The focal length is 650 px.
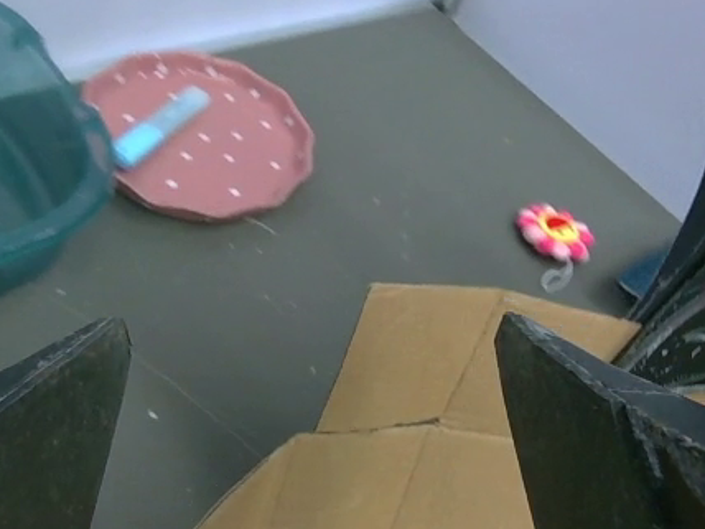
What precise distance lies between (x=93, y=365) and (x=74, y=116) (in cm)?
33.1

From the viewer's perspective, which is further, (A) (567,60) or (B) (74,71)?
(A) (567,60)

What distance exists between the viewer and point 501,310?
22.2 cm

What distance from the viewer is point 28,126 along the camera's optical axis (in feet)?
1.51

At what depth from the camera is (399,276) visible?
531 millimetres

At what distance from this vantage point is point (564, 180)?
2.272 feet

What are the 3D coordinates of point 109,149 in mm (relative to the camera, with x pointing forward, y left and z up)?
(401, 156, 74)

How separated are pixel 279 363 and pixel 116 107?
0.26 meters

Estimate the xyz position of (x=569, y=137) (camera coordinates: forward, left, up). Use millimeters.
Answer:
(748, -246, 145)

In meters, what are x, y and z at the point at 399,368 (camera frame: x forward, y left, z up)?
(0.215, -0.015, -0.034)

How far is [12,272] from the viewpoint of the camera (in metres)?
0.39

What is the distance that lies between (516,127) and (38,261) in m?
0.52

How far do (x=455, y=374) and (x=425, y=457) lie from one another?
3.3 centimetres

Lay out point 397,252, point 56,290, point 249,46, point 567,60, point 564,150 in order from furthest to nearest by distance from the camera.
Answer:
point 567,60
point 564,150
point 249,46
point 397,252
point 56,290

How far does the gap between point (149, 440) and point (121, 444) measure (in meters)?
0.02

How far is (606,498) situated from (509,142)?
640 mm

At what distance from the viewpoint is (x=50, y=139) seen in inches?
17.37

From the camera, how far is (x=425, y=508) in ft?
0.78

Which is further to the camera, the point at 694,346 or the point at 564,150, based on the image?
the point at 564,150

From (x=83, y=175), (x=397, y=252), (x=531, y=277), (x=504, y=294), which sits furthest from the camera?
(x=531, y=277)

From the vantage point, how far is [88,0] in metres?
0.53

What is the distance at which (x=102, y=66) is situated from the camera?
1.888ft

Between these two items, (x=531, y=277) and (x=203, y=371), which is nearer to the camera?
(x=203, y=371)
